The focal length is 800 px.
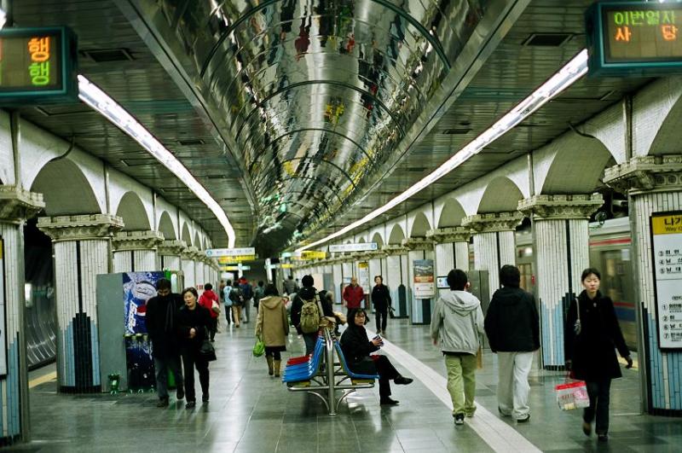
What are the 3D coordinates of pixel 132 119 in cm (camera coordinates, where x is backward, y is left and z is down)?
(-955, 249, -128)

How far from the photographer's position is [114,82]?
7.77 m

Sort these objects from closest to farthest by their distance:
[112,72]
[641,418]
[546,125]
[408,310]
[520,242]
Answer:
[112,72] < [641,418] < [546,125] < [520,242] < [408,310]

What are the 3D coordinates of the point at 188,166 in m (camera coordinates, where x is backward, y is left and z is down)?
(-13.70, 2.60, -1.02)

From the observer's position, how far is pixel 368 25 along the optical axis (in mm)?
11570

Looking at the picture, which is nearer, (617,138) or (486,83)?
(486,83)

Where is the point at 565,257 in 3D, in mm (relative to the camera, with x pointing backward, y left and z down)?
(-13578, -3808, 520)

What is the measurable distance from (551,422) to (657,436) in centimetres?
108

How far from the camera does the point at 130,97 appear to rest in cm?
843

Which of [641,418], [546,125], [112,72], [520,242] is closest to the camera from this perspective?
[112,72]

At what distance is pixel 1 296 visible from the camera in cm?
850

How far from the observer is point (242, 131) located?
15625mm

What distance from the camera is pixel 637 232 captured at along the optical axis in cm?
942

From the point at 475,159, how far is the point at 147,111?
725 cm

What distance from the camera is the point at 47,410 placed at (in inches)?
428

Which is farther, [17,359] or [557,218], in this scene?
[557,218]

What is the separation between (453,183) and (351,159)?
433cm

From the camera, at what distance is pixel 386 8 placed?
10719 mm

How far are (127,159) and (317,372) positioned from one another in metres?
5.35

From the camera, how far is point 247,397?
11.0 metres

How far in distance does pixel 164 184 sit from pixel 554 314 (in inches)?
329

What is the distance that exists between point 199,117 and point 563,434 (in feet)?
17.7
